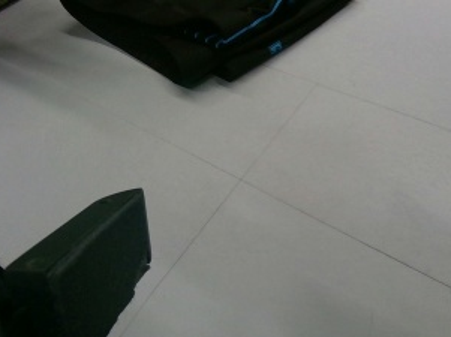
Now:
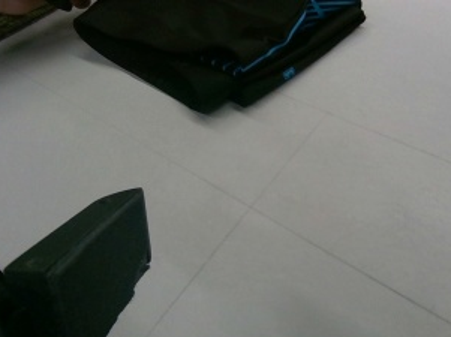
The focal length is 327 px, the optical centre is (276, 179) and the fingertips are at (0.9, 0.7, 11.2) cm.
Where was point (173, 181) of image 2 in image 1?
[160, 157]
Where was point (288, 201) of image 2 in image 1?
[278, 172]
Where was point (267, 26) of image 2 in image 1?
out of view
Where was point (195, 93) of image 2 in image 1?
[178, 67]
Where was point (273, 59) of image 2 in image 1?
[258, 31]
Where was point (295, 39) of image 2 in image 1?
[282, 9]
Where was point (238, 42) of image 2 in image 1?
[220, 12]
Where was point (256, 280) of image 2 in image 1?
[249, 251]
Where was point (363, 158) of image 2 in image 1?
[354, 127]
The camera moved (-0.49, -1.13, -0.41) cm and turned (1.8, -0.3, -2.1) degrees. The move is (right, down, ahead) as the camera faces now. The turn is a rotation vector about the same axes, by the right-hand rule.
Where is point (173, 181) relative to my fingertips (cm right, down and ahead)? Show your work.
Match in image 1: (160, 157)
Lens distortion: small
With the camera's turn undone = (160, 157) rotated by (-1.8, 0.3, 2.1) degrees = (163, 163)
Parallax in y = 163 - 181 = -18 px
Pixels from centre = 163 - 179 = -16 px
Depth = (focal length * move down - pixels from centre * move ahead) / parallax = (327 * (-1.13) - (-16) * (-0.41)) / (-18) = (-369.51 - 6.56) / (-18) = -376.07 / (-18) = 20.9 cm
Right of the camera = (x - centre x) * depth / focal length = (173 - 276) * 20.9 / 327 = -6.6 cm
Down from the camera = (y - centre y) * depth / focal length = (181 - 179) * 20.9 / 327 = 0.1 cm
From the fingertips = (right, down, depth) - fingertips = (-6.6, 0.1, 20.9) - (0.9, 0.7, 11.2) = (-7.5, -0.6, 9.7) cm
Would closing now pinch that exact spot? no
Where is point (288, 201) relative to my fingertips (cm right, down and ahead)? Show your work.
Match in image 1: (278, 172)
Lens distortion: small
With the camera's turn undone = (278, 172) rotated by (-1.8, 0.3, 2.1) degrees = (280, 182)
Parallax in y = 182 - 201 = -19 px
Pixels from centre = 182 - 179 = 3 px
Depth = (focal length * move down - pixels from centre * move ahead) / parallax = (327 * (-1.13) - 3 * (-0.41)) / (-19) = (-369.51 - (-1.23)) / (-19) = -368.28 / (-19) = 19.4 cm
Right of the camera = (x - centre x) * depth / focal length = (288 - 276) * 19.4 / 327 = 0.7 cm
Down from the camera = (y - centre y) * depth / focal length = (201 - 179) * 19.4 / 327 = 1.3 cm
From the fingertips = (right, down, depth) - fingertips = (0.7, 1.3, 19.4) - (0.9, 0.7, 11.2) = (-0.2, 0.6, 8.2) cm
Would closing now pinch that exact spot? no
